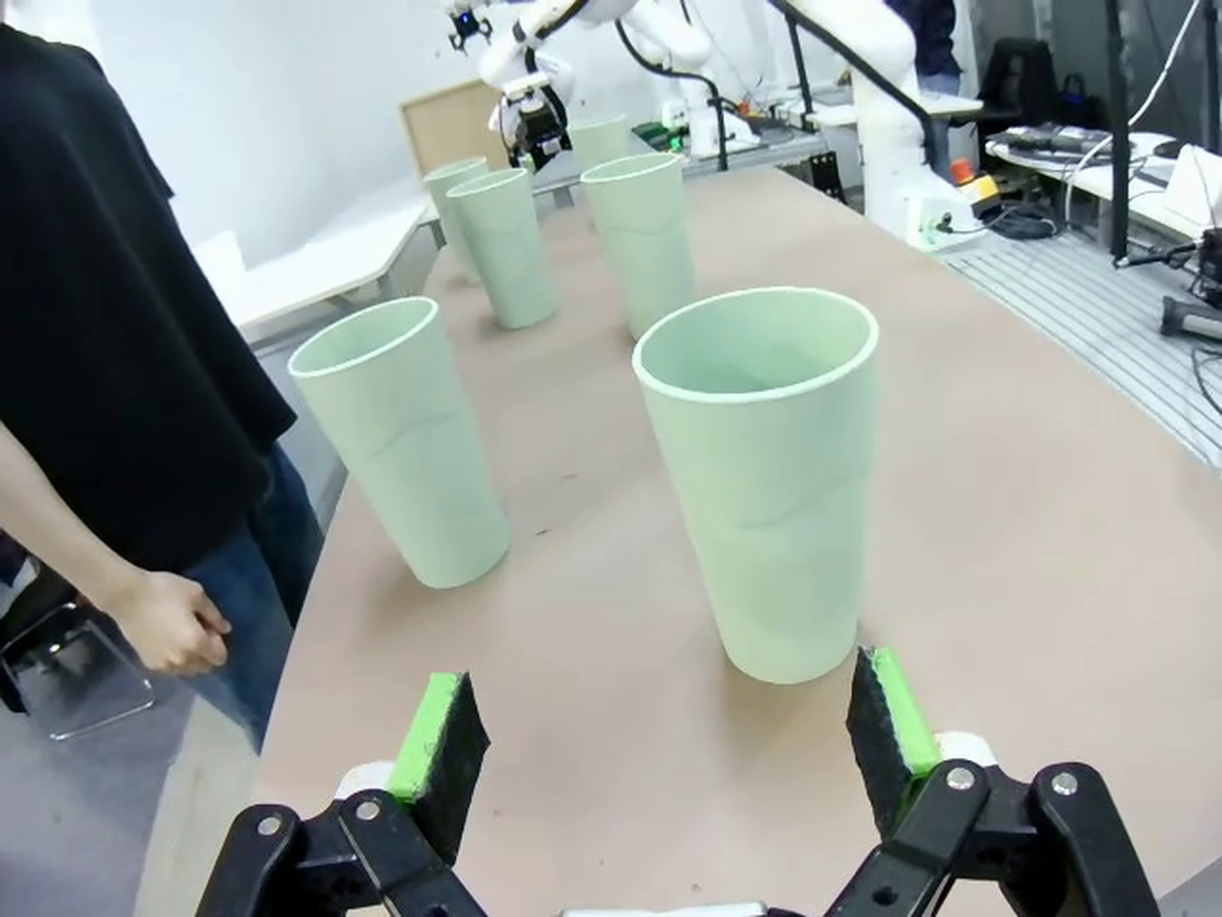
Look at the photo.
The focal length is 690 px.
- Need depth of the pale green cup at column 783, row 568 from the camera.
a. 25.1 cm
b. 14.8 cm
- a
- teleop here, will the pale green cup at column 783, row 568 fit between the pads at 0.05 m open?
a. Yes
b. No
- b
